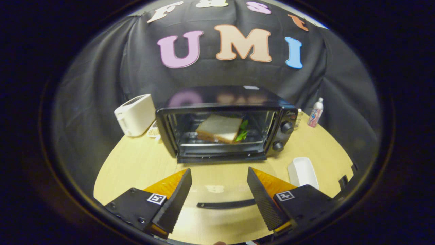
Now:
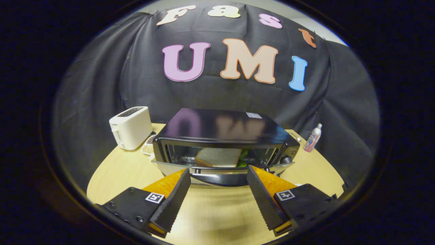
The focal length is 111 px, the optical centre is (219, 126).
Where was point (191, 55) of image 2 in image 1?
[186, 43]
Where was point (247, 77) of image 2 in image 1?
[243, 57]
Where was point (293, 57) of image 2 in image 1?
[286, 38]
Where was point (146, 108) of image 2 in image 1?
[148, 95]
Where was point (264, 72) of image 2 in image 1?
[259, 52]
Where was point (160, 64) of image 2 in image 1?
[157, 55]
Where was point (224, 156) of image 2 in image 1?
[225, 125]
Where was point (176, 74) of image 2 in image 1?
[174, 62]
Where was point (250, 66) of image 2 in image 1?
[245, 47]
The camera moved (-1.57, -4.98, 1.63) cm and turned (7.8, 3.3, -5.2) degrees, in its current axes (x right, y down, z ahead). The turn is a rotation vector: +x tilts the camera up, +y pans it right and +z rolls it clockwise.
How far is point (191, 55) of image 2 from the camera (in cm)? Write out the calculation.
Match in image 1: (186, 43)
Lens distortion: too large to triangulate
Depth by eye ≈ 51.0 cm
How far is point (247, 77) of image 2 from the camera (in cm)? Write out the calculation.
Match in image 1: (243, 57)
Lens distortion: too large to triangulate
Depth by eye ≈ 58.6 cm
